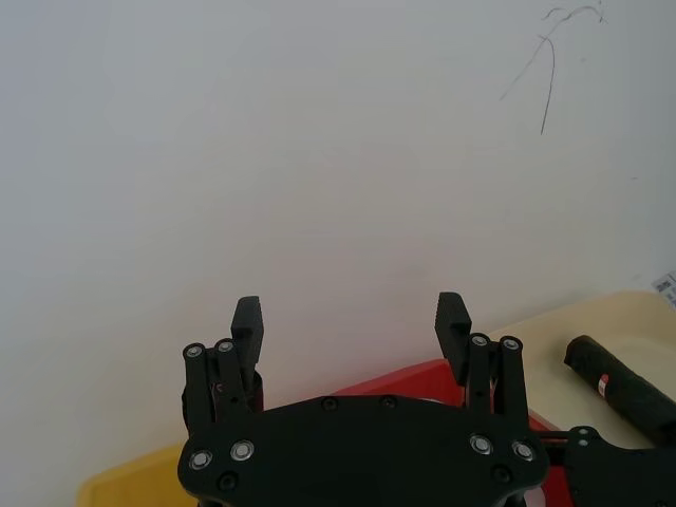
Does pixel (231, 134) appear closer to the camera than the garbage bag at (623, 386) in this picture? Write 1 for yes and 0 for no. -> 1
Find out if pixel (536, 63) is farther than 830mm from the camera
Write 1 for yes and 0 for no. -> 0
In this image, which is closer: pixel (364, 255) or pixel (169, 451)? -> pixel (169, 451)
